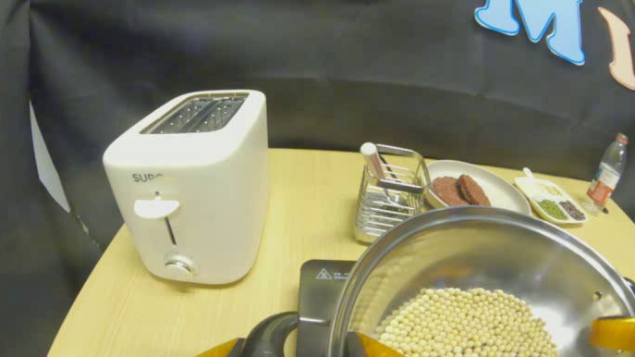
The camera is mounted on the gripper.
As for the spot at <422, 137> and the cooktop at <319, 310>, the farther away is the spot at <422, 137>.
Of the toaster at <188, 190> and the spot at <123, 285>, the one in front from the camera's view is the toaster at <188, 190>.
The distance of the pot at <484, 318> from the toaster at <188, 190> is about 276 millimeters.
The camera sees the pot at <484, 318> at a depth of 193 millimeters.
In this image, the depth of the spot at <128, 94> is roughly 510 millimeters.
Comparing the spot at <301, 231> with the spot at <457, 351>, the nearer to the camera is the spot at <457, 351>.
